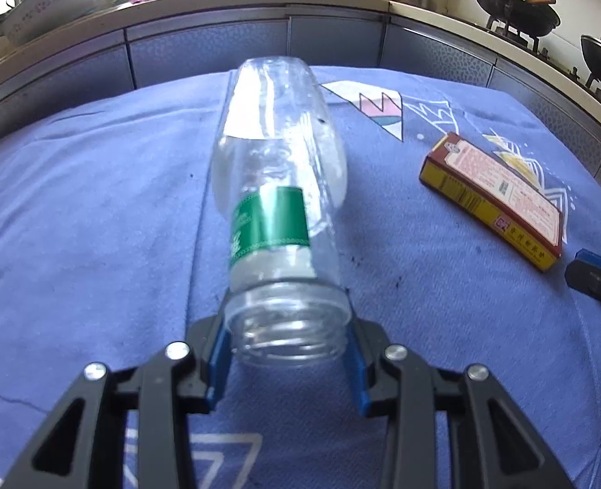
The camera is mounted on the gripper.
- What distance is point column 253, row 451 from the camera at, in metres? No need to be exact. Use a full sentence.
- Point column 253, row 451 lies at roughly 0.09 meters from the camera.
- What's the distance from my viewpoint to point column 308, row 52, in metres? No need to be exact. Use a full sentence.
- Seen from the camera, point column 308, row 52 lies at a depth of 0.63 meters.
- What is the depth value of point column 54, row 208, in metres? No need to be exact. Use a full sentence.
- By my estimate, point column 54, row 208 is 0.15 meters from the camera.
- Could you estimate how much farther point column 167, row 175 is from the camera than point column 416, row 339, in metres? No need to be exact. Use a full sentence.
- The depth of point column 167, row 175 exceeds that of point column 416, row 339 by 0.06 meters.
